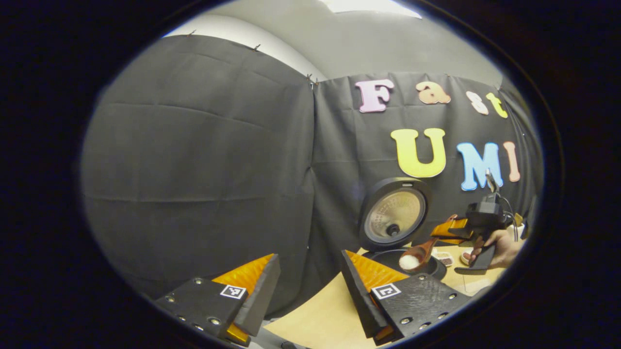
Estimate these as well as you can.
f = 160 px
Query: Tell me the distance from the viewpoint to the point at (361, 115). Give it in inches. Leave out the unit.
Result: 39
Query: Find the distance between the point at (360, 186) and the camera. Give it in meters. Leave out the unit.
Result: 0.91
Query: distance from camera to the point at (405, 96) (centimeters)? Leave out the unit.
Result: 83
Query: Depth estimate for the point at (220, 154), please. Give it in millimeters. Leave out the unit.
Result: 595
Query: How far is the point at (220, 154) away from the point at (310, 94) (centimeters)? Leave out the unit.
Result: 99
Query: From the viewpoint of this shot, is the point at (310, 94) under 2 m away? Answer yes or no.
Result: yes
